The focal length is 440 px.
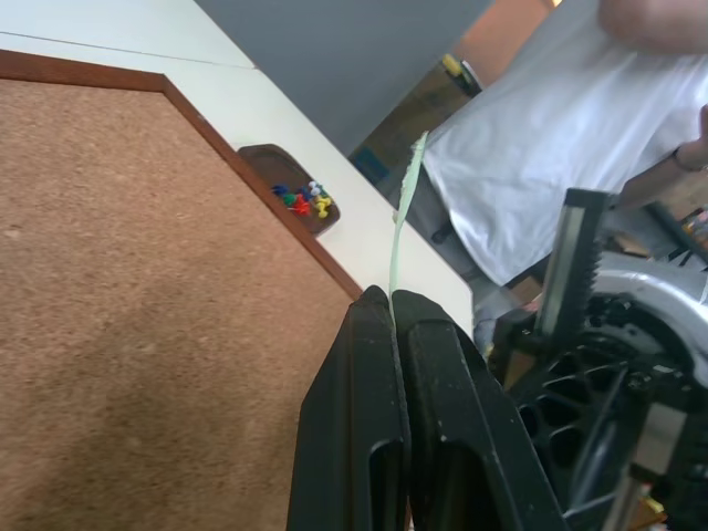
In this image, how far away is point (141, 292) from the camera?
175 mm

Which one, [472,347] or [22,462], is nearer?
[472,347]

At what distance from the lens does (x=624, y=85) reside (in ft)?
2.30

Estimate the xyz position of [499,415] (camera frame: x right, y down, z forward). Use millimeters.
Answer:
(20, 21, 61)

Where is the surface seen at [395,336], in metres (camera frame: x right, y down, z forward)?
(0.007, 0.012, 0.073)

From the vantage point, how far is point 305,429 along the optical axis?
0.06 m

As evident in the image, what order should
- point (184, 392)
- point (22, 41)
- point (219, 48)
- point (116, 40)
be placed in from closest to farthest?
point (184, 392) → point (22, 41) → point (116, 40) → point (219, 48)

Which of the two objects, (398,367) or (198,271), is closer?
(398,367)

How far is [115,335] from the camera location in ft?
0.51

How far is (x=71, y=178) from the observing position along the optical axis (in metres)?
0.19

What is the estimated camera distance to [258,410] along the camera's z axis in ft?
0.59

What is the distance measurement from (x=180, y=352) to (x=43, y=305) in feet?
0.16

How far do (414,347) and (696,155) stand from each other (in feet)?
3.02

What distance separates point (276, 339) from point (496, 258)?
67.0 cm

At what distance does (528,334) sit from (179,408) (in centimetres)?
12.1

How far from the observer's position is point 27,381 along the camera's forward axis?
125mm

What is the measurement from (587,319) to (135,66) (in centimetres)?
32.8

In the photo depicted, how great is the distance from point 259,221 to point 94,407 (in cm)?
16.3

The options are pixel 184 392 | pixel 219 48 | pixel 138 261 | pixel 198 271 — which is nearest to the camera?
pixel 184 392

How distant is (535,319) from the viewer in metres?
0.13

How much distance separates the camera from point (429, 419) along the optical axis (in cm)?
5.9

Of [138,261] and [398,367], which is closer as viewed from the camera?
[398,367]

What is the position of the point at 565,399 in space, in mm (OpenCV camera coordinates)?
(53, 33, 108)
